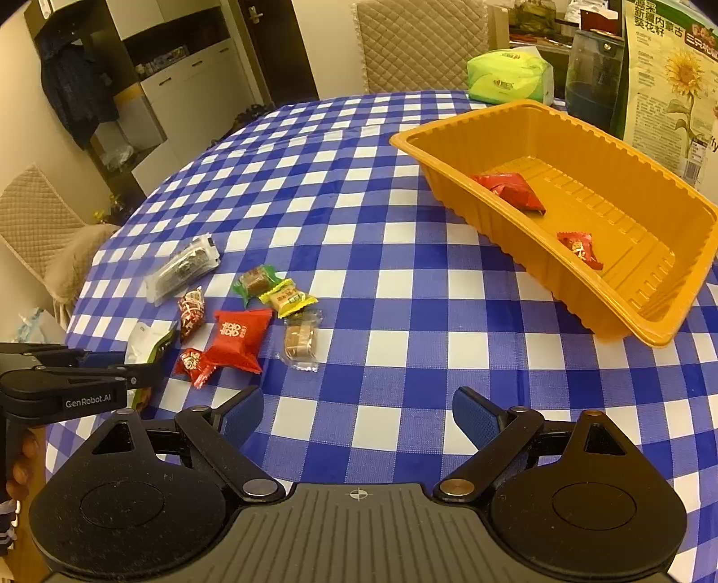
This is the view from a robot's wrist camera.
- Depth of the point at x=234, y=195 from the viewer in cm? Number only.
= 40.0
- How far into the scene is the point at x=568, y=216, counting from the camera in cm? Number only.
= 26.8
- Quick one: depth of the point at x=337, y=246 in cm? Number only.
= 29.6
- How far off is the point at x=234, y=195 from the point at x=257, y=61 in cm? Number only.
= 306.6
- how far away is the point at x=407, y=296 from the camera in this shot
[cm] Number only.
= 25.1
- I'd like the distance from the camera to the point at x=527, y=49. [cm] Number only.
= 36.2
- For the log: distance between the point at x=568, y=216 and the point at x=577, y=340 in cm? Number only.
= 13.9
